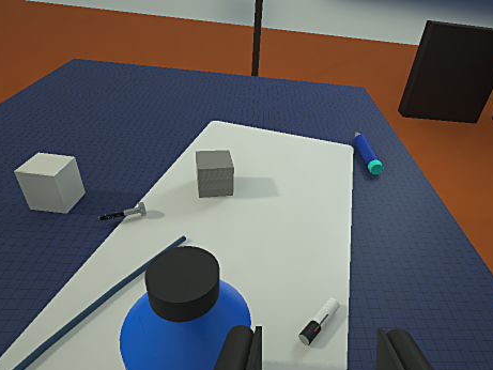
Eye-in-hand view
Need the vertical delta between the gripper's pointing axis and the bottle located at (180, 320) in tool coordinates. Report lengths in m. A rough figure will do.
0.01 up
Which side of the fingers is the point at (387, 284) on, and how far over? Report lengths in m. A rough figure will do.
0.08 to the right
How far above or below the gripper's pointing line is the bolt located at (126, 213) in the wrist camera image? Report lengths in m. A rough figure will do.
0.02 up
